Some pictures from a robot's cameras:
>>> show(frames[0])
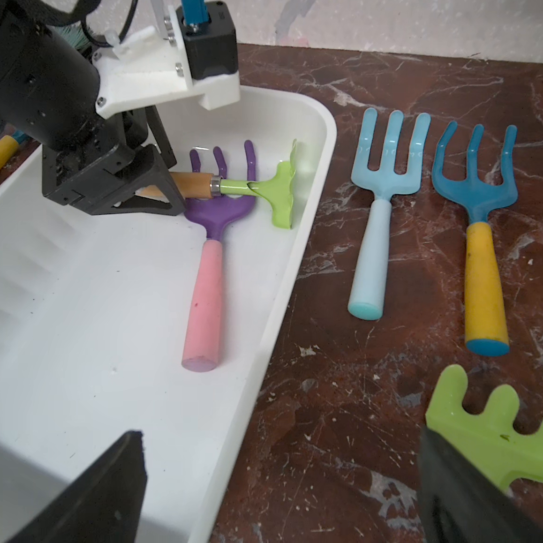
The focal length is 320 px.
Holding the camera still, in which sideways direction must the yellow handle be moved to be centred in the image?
left
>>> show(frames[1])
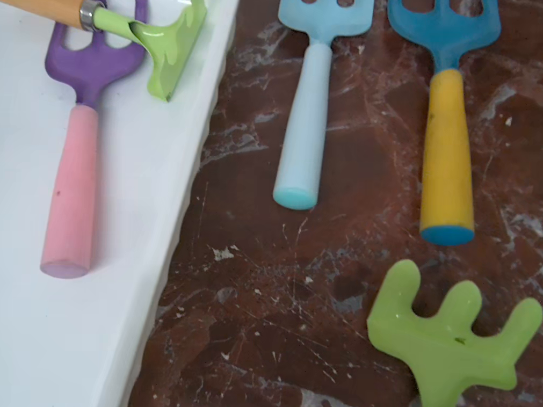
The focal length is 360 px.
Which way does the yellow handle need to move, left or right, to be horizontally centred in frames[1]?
left
